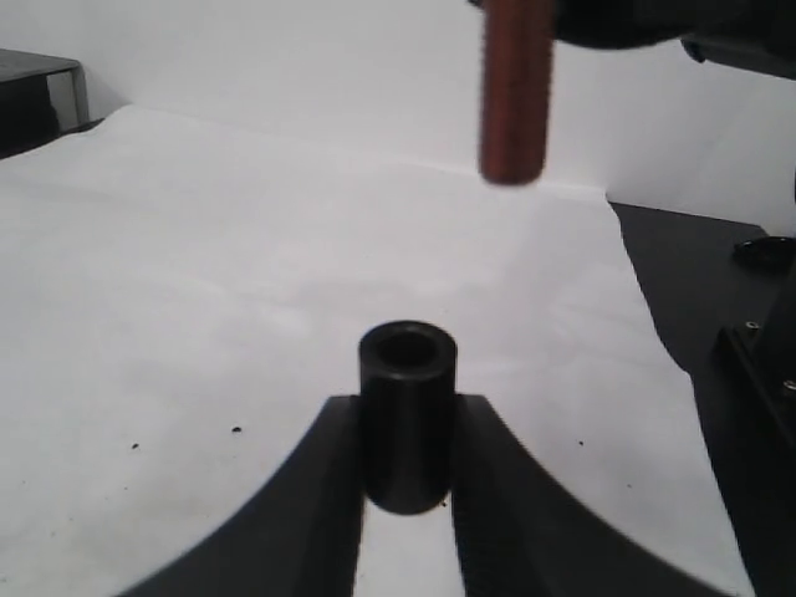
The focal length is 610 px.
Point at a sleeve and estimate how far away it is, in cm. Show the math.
Position in the image: (407, 398)
Opposite edges: (407, 320), (407, 514)
Apparent span = 514 − 320 = 194 px
Real span ≈ 3.6 cm
Distance from the camera = focal length × real span ÷ apparent span = 610 × 3.6 ÷ 194 = 11.3 cm
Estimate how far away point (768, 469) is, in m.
0.317
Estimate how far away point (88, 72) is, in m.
0.721
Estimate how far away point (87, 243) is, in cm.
44.2
